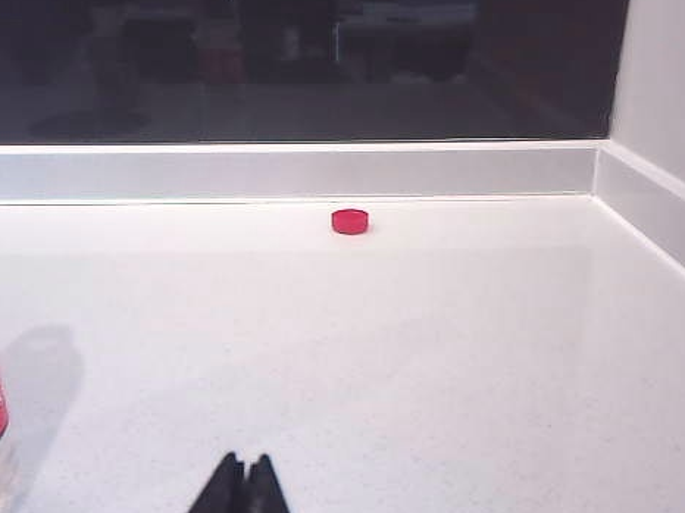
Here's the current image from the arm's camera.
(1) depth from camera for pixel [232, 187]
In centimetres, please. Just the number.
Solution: 63.3
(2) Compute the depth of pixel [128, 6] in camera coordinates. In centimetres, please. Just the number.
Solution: 57.7
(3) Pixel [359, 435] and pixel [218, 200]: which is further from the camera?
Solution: pixel [218, 200]
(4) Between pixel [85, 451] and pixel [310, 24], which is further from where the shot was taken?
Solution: pixel [310, 24]
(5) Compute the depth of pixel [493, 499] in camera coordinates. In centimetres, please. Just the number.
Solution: 28.7
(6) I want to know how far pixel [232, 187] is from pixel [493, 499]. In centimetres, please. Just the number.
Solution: 41.9
